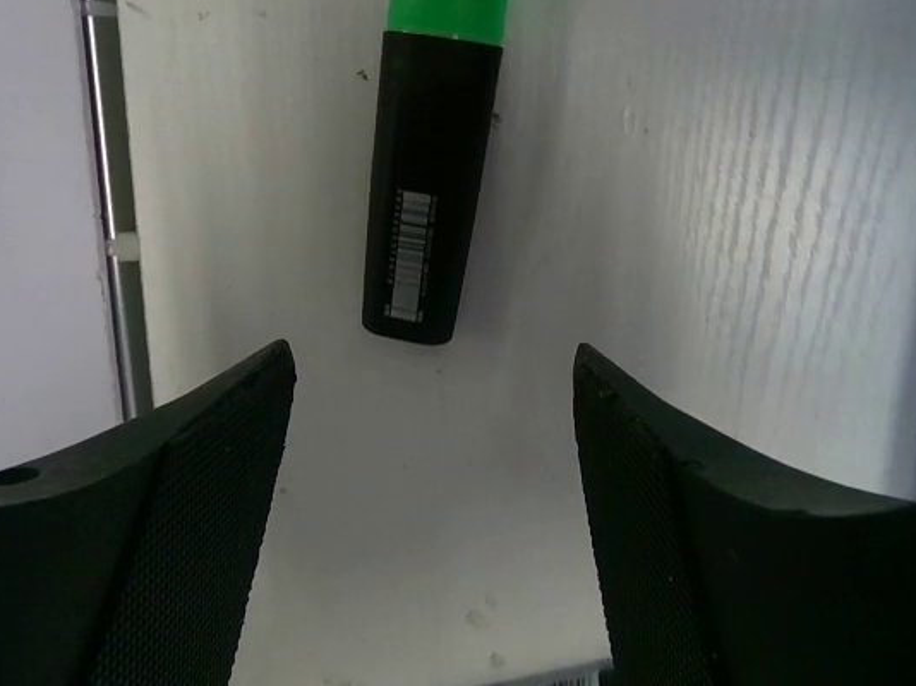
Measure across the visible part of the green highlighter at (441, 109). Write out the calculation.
Actual size ≈ 2.6 cm
Opposite edges: (377, 101), (491, 117)
Size in the image = √((491 - 377)² + (117 - 101)²) = 115 px
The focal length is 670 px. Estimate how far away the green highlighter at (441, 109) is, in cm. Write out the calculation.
Depth = focal length · actual size / size in the image = 670 · 2.6 / 115 = 15.1 cm
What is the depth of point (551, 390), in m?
0.177
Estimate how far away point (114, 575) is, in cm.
7.3
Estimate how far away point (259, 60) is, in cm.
17.1
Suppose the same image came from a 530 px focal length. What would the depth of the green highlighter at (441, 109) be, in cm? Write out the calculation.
Depth = focal length · actual size / size in the image = 530 · 2.6 / 115 = 12.0 cm
